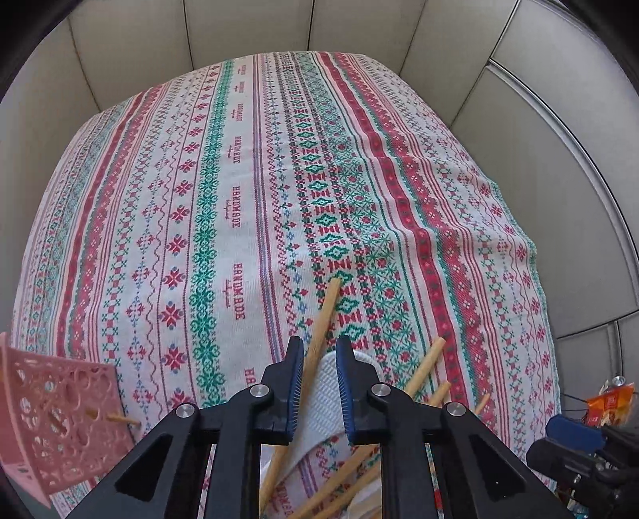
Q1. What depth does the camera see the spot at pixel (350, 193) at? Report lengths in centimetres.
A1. 19.5

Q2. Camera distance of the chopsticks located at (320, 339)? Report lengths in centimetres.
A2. 14.7

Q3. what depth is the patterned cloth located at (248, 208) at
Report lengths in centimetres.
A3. 18.0

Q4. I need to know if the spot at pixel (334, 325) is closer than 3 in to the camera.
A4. no

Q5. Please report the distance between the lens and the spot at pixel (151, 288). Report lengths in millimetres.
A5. 147

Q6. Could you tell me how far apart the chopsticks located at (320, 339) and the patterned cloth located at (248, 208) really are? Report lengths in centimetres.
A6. 11.3

